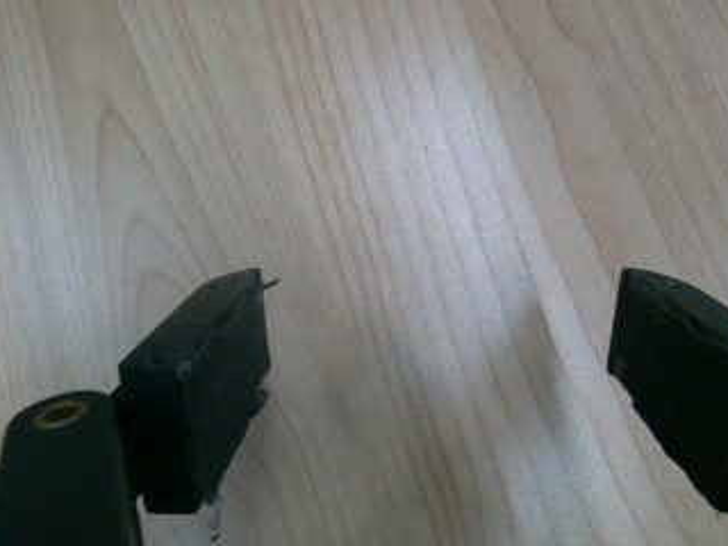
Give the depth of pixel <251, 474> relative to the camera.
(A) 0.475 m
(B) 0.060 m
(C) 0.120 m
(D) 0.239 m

C

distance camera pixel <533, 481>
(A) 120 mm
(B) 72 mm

A

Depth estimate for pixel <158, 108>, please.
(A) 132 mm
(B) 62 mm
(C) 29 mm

A

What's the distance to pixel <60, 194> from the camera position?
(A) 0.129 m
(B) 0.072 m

A

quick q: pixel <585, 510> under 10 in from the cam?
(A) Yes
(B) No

A

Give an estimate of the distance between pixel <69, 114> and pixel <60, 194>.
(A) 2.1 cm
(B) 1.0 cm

A

